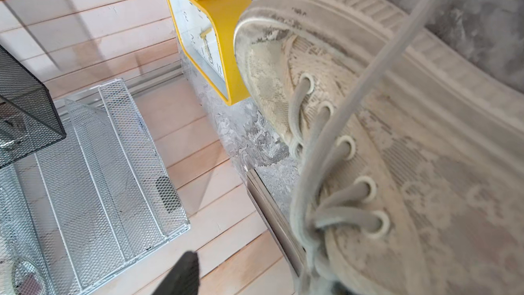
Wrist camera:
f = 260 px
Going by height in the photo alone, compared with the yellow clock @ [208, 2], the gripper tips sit lower.
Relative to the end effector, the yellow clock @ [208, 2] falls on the left.
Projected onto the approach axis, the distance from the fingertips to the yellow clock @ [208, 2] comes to 7.1 inches.
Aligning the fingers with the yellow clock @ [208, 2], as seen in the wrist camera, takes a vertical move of 2.6 inches up.
